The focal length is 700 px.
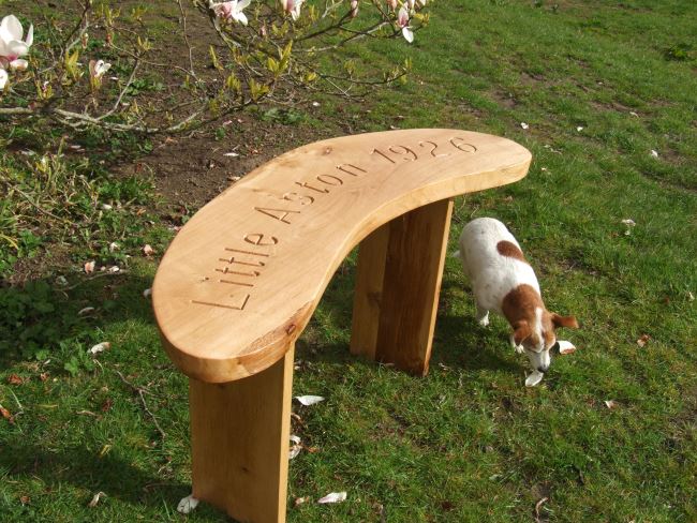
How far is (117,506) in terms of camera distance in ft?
8.17

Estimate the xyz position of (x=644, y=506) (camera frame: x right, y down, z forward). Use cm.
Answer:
(117, 96, 275)

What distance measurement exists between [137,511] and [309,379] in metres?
0.98

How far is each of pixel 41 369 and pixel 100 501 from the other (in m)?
0.79

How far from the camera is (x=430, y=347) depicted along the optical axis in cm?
327

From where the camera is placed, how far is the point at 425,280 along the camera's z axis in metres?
3.09

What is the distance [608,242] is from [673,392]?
4.51 ft

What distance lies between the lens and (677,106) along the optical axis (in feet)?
24.3

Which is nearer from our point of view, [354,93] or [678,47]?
[354,93]

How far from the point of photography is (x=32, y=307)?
324 cm

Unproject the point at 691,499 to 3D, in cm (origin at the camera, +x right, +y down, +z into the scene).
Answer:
(137, 95, 279)

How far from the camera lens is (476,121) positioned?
6.28 meters

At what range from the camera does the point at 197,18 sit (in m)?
7.64

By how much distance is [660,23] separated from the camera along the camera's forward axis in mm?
10938

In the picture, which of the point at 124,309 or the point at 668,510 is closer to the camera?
the point at 668,510

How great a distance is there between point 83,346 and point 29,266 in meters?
0.70

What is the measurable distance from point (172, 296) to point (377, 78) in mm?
5456

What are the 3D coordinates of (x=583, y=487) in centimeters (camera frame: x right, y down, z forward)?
(95, 91, 282)

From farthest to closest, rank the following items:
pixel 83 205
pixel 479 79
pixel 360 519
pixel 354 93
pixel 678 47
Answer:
pixel 678 47 → pixel 479 79 → pixel 354 93 → pixel 83 205 → pixel 360 519

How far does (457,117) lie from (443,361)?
3.41 metres

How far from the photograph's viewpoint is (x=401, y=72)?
4.52 meters

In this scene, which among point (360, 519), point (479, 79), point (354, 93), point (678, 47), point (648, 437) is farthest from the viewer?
point (678, 47)

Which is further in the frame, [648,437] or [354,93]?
[354,93]
